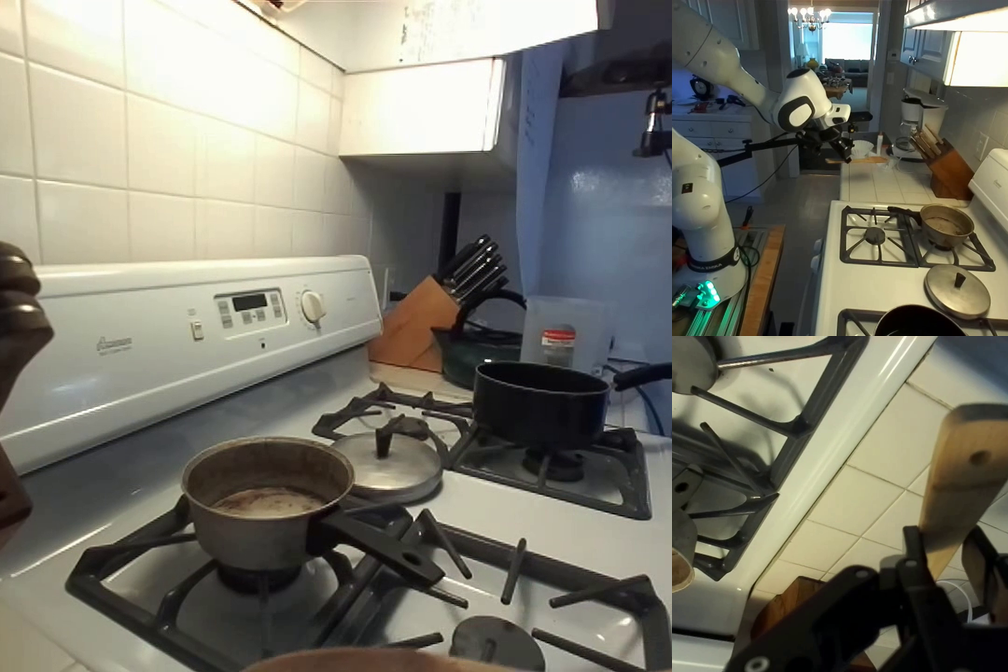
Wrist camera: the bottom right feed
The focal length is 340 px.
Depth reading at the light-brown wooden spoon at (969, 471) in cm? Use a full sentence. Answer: Seen from the camera, the light-brown wooden spoon at (969, 471) lies at a depth of 11.0 centimetres.
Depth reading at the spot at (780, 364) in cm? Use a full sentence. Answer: Seen from the camera, the spot at (780, 364) lies at a depth of 34.3 centimetres.
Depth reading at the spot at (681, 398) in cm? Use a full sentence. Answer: Seen from the camera, the spot at (681, 398) lies at a depth of 38.2 centimetres.
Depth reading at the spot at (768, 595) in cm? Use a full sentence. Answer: Seen from the camera, the spot at (768, 595) lies at a depth of 63.5 centimetres.
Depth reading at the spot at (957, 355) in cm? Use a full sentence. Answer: Seen from the camera, the spot at (957, 355) lies at a depth of 30.2 centimetres.
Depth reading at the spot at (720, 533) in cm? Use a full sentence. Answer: Seen from the camera, the spot at (720, 533) lies at a depth of 52.9 centimetres.
